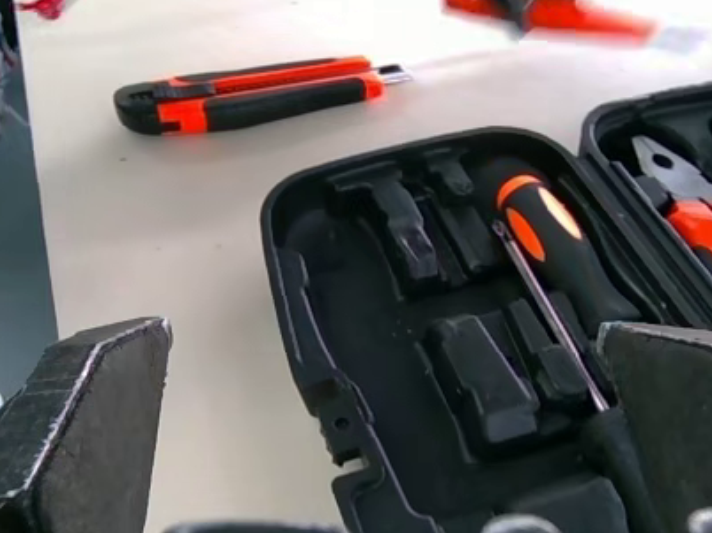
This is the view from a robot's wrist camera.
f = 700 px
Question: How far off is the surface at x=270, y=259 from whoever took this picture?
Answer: Close to 0.26 m.

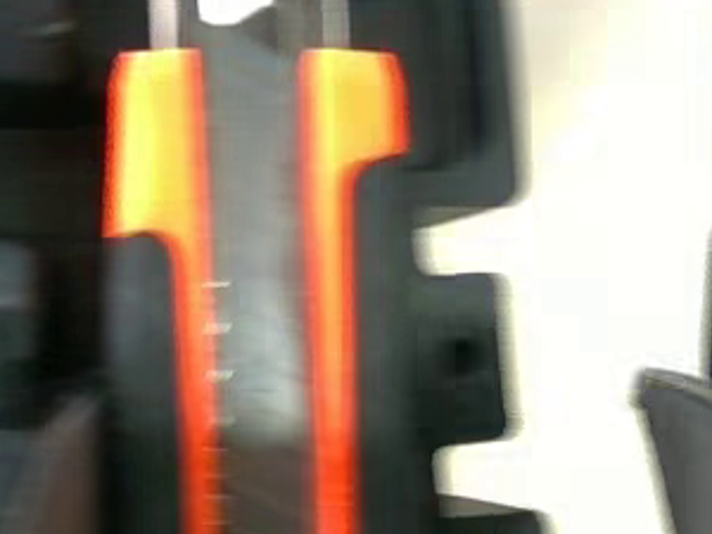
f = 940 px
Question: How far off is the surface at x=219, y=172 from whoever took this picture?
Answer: Close to 0.10 m.

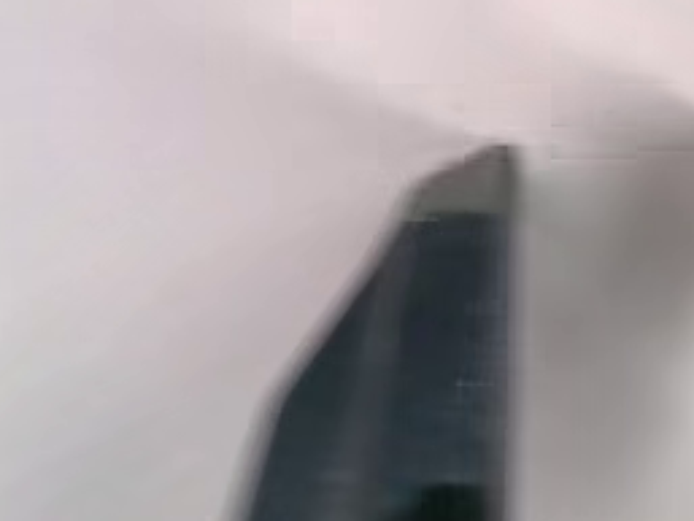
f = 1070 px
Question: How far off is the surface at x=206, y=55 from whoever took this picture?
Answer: Close to 0.10 m.

